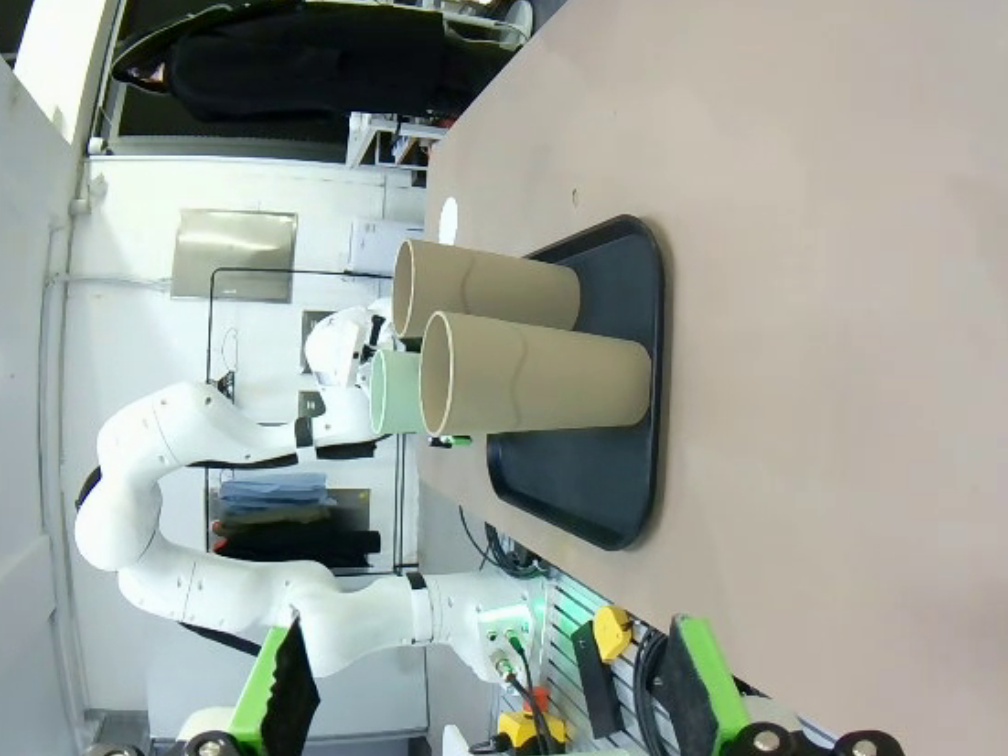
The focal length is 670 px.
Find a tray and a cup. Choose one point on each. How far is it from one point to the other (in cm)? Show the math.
Tray: pixel (586, 480), depth ≈ 57.6 cm
Cup: pixel (436, 277), depth ≈ 55.2 cm
Offset in the image plane ≈ 21.6 cm
Depth offset = 57.6 − 55.2 = 2.4 cm
Distance = √(offset in the image plane² + depth offset²) = √(21.6² + 2.4²) = 21.7 cm
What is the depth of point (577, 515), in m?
0.591
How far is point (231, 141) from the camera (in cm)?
415.5
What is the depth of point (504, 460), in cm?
76.1
